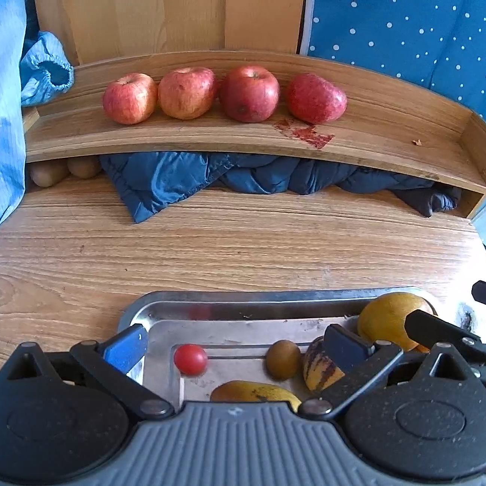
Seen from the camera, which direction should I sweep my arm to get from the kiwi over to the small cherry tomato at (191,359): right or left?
left
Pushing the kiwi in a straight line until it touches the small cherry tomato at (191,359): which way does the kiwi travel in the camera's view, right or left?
left
